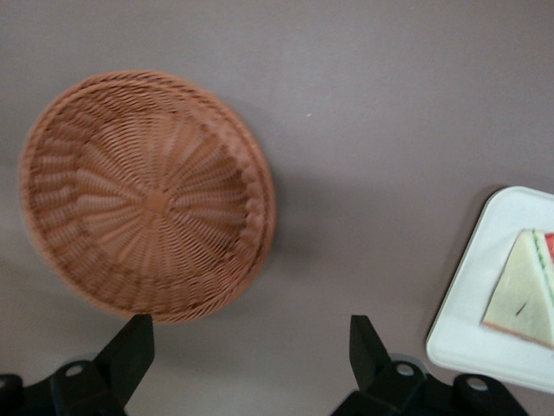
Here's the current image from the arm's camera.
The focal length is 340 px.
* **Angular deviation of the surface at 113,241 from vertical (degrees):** 87 deg
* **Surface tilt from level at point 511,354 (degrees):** 1 deg
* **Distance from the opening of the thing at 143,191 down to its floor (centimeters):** 4.1 centimeters
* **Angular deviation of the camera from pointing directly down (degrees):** 14 deg
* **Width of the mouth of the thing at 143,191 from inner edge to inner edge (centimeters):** 27.3 centimeters
